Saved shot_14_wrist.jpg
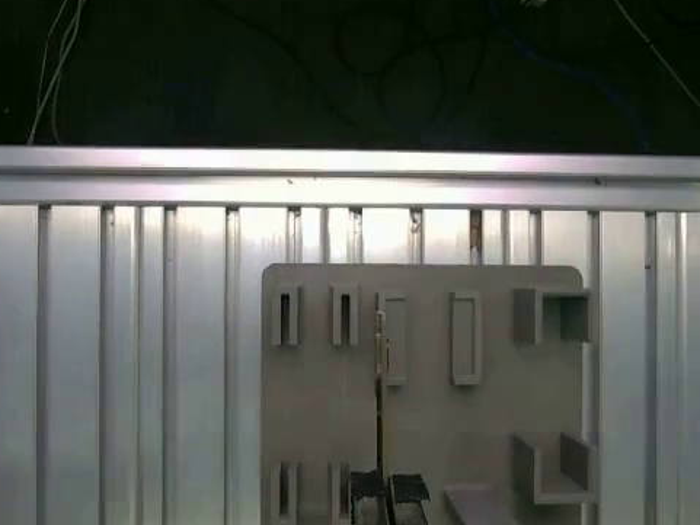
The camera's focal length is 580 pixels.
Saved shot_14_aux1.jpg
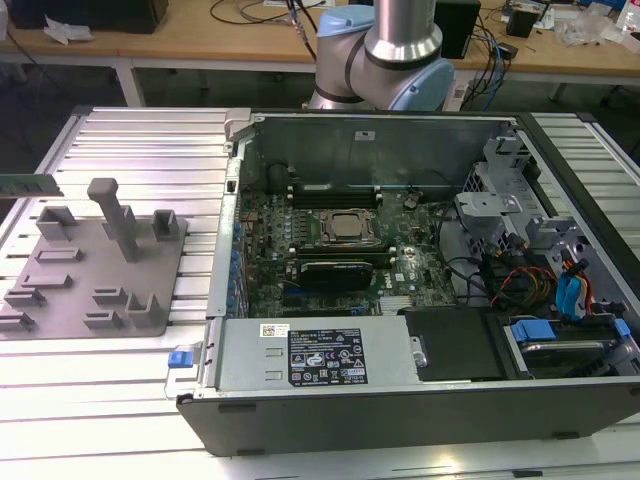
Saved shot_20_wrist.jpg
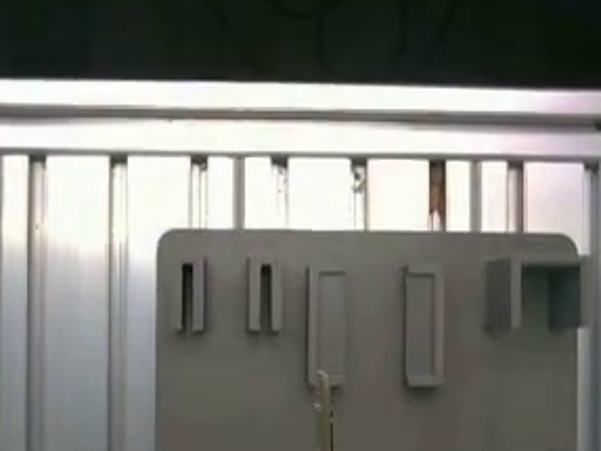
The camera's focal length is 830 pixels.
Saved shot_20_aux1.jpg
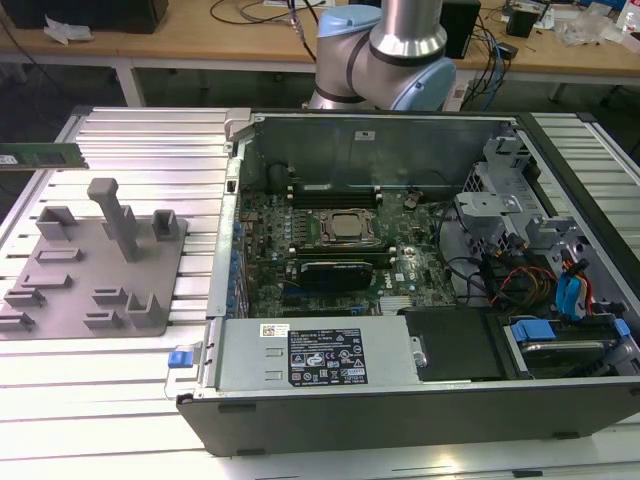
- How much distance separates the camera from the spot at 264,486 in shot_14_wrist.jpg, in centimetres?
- 35.7 cm
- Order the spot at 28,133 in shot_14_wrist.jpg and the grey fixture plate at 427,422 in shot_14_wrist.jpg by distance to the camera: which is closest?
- The grey fixture plate at 427,422 in shot_14_wrist.jpg
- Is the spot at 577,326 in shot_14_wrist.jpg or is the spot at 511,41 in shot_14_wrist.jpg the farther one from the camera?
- The spot at 511,41 in shot_14_wrist.jpg
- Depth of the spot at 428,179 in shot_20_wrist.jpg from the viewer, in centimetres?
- 42.5 cm
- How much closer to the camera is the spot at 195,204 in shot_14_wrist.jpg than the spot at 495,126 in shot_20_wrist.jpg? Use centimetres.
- 5.7 cm
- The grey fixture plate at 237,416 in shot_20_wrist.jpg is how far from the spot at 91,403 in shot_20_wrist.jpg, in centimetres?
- 7.2 cm
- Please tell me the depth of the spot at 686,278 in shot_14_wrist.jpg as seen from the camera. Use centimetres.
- 38.7 cm
